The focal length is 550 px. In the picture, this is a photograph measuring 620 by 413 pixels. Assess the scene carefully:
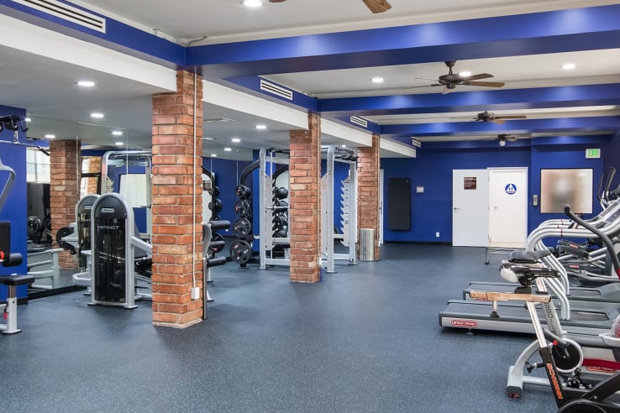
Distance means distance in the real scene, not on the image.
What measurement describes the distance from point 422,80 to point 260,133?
309 cm

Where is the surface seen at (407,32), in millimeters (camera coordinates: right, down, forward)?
(755, -1342, 4274)

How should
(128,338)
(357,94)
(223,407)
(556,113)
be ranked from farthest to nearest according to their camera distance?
(556,113) > (357,94) > (128,338) > (223,407)

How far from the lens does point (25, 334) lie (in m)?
4.87

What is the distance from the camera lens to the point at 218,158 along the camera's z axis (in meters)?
12.0

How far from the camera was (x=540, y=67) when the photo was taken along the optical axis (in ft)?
19.3

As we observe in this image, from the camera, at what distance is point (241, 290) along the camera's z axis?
7.20 meters

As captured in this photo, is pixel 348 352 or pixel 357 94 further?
pixel 357 94

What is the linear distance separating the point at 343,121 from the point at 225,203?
4557mm

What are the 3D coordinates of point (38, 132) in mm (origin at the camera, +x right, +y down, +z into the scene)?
(-3523, -962, 7231)

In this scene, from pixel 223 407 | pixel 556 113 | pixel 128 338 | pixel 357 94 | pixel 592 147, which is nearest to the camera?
pixel 223 407

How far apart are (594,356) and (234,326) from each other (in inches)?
118

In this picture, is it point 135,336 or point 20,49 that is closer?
point 20,49

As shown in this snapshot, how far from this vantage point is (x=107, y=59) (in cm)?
438

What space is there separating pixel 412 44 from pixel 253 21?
1253mm

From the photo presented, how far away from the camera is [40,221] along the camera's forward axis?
23.7 feet

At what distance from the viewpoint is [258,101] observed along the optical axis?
660cm

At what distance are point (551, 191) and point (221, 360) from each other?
10.3 meters

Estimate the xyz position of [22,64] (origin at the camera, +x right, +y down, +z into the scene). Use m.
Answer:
(-2.10, -1.04, 4.09)

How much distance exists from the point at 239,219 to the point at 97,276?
11.6 ft

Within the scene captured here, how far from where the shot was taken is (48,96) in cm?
547

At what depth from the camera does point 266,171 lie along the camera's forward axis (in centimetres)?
924
